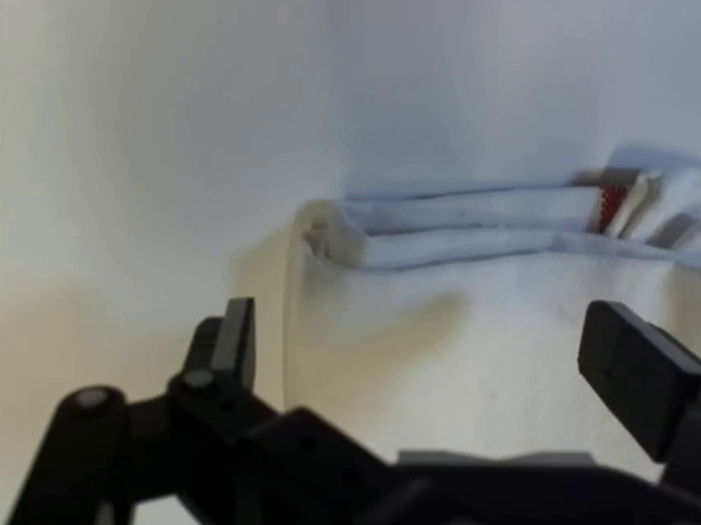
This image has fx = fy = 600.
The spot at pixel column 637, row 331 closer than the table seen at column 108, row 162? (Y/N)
Y
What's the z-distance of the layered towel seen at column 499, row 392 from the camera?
25.6 centimetres
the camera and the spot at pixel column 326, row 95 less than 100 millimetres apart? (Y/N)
N
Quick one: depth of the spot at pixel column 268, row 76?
19.2 centimetres
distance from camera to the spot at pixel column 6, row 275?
21.4 centimetres
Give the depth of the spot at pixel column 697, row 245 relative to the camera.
22.9 centimetres
